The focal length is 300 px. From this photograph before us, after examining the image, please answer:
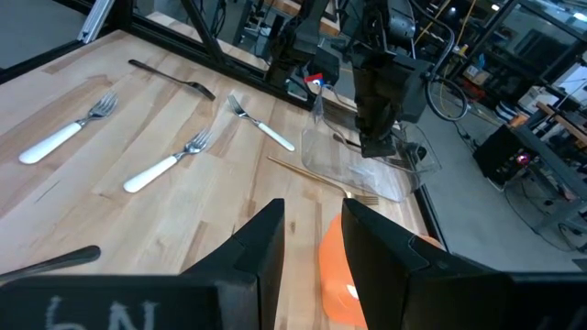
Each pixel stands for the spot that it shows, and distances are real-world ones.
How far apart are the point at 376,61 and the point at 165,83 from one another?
1.293 feet

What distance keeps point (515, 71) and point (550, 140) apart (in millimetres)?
1522

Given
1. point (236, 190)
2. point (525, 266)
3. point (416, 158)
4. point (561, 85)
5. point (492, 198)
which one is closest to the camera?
point (236, 190)

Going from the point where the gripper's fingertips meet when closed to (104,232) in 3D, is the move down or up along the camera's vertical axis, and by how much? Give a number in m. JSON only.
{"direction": "down", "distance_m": 0.058}

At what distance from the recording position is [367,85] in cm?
47.7

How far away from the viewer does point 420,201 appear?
2.082 ft

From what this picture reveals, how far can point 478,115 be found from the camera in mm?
4599

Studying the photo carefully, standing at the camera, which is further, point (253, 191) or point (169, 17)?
point (169, 17)

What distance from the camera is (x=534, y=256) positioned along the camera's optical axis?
2.48 metres

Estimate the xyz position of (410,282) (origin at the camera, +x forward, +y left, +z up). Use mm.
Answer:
(62, -24, -25)

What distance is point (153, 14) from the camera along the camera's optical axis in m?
0.78

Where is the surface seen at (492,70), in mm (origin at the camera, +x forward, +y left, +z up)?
(4295, -2898, 1352)

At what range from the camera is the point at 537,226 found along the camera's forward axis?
2.90 metres

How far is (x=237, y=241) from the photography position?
71 mm

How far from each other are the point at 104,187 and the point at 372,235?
1.245 ft

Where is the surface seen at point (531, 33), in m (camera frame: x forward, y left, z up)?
(3.974, -3.217, 1.746)

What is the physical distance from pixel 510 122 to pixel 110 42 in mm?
4073

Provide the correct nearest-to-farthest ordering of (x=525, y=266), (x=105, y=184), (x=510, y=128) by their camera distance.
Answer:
(x=105, y=184) < (x=525, y=266) < (x=510, y=128)

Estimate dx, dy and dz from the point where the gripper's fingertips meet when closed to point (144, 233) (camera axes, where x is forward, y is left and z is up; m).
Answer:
(0.232, 0.182, -0.063)

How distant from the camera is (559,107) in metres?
3.13

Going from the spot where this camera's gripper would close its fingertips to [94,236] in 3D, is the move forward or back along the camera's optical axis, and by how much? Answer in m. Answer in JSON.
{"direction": "forward", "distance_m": 0.207}

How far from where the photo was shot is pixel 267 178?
19.61 inches

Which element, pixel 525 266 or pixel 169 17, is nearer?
pixel 169 17

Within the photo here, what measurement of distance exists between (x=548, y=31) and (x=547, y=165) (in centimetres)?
222.0

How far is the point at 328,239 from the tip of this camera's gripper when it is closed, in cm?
31.8

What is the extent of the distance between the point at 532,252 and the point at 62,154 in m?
3.27
